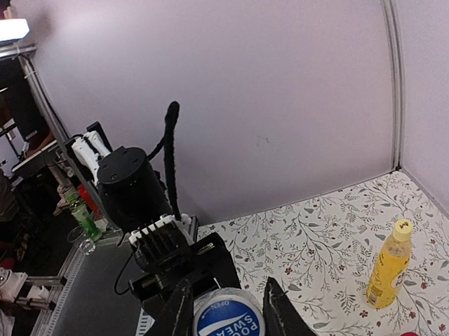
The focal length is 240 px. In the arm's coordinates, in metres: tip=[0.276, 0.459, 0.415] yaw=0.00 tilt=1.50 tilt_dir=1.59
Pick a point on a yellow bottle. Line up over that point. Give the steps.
Yellow bottle: pixel (388, 273)
Where the gripper would land: (228, 289)
Offset right in the image: about 0.189 m
Offset up in the image: about 0.118 m
Image right, in the arm's axes = (cos(yaw), sin(yaw)) = (cos(0.00), sin(0.00)) = (1.000, 0.000)
Image up, in the arm's axes = (-sin(yaw), cos(yaw)) = (0.000, 1.000)
Move = offset right * image right + offset up * image up = 0.189 * (1.000, 0.000) + 0.118 * (0.000, 1.000) = (0.189, 0.118) m
Target = tip + move = (0.276, 0.459) + (0.189, 0.118) = (0.465, 0.577) m
Length of the move = sqrt(0.189^2 + 0.118^2) = 0.223 m
Lined up already (within 0.02 m)? 0.223 >= 0.02, so no
